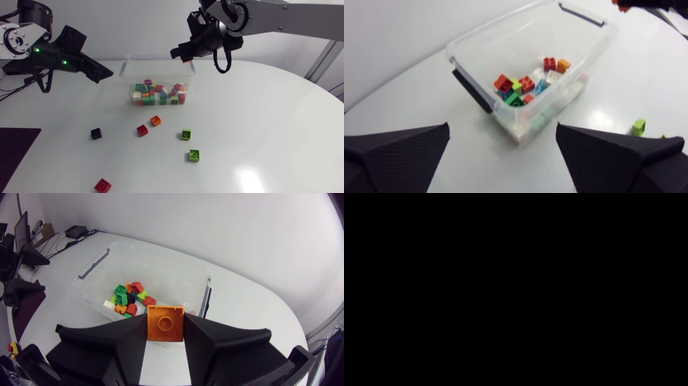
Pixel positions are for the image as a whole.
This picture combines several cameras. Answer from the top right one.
The range from the camera to the container @ column 494, row 26 is thirty centimetres.
In this photo, of the spot at column 391, row 173 and the spot at column 418, row 84, the one closer to the camera is the spot at column 391, row 173.
The vector from the container @ column 494, row 26 to the spot at column 391, row 173 has a length of thirty centimetres.
The segment joining the spot at column 578, row 131 and the spot at column 538, row 121 has a length of twenty-three centimetres.
From the lens, the spot at column 538, row 121 is about thirty-one centimetres away.
The z-distance from the camera to the spot at column 578, row 131 is eight centimetres.
For the spot at column 570, row 50 versus the spot at column 524, row 15, the deeper object is the spot at column 570, row 50.
